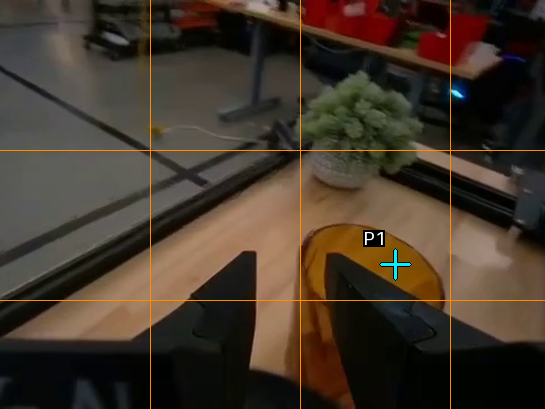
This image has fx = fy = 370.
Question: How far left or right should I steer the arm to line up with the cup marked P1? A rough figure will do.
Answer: 78 mm right

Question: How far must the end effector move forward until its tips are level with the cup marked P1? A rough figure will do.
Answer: approx. 118 mm

